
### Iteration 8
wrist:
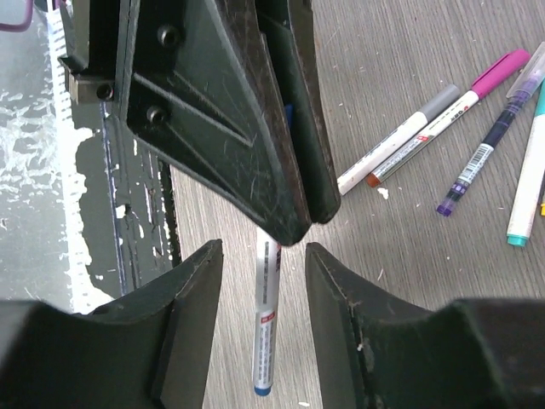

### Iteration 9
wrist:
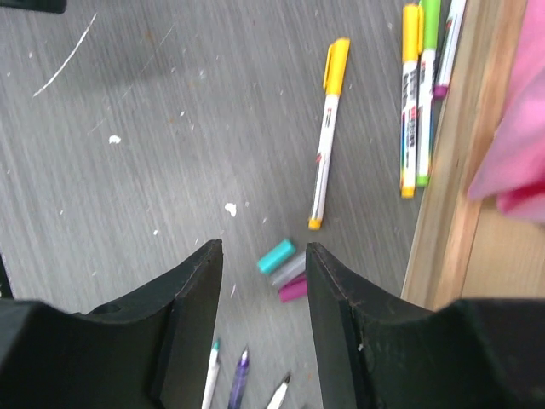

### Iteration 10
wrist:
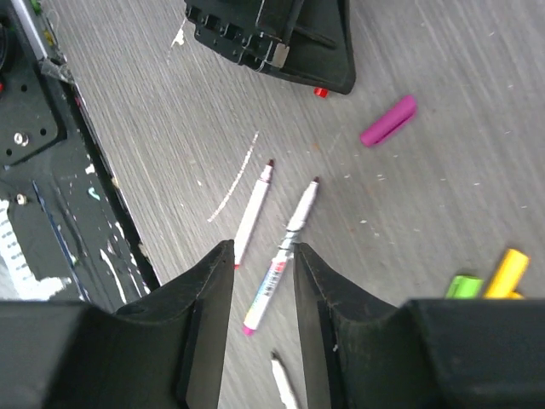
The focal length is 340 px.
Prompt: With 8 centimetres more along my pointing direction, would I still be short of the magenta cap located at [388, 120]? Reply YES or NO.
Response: YES

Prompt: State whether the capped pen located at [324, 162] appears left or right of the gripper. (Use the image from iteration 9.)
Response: To reach the capped pen located at [324, 162], the hand has to go right.

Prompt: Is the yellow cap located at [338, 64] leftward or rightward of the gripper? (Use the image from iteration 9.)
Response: To grasp the yellow cap located at [338, 64], the jaws have to slide right.

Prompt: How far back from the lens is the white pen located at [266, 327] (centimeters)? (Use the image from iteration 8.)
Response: Measured from the camera, the white pen located at [266, 327] is 14.1 centimetres away.

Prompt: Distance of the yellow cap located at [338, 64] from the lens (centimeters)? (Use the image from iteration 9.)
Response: The z-distance from the camera to the yellow cap located at [338, 64] is 24.4 centimetres.

